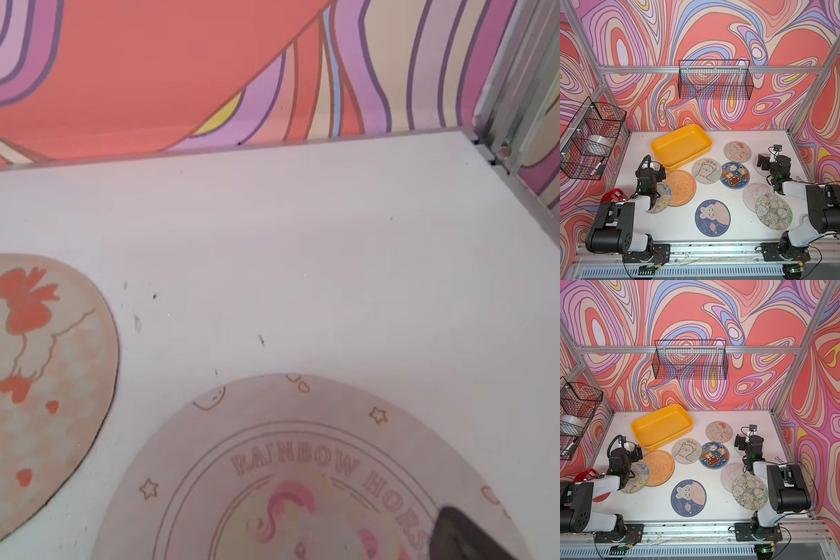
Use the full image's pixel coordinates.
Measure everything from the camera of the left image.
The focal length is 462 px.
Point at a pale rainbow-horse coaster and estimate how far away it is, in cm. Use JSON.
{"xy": [292, 524], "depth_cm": 19.8}
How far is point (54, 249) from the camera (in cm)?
31.6
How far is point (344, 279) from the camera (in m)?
0.292
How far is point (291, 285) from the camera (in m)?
0.289
